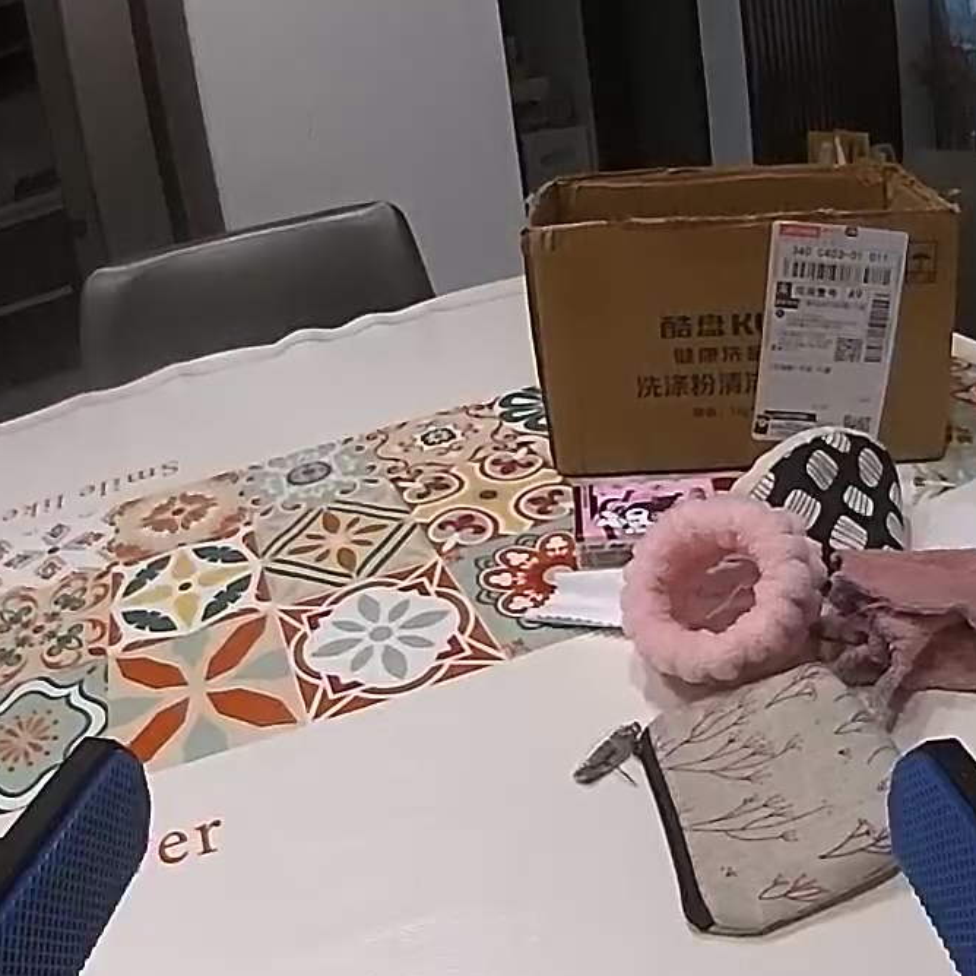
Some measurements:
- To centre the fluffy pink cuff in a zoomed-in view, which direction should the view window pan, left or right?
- Right
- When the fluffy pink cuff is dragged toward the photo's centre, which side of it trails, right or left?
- Right
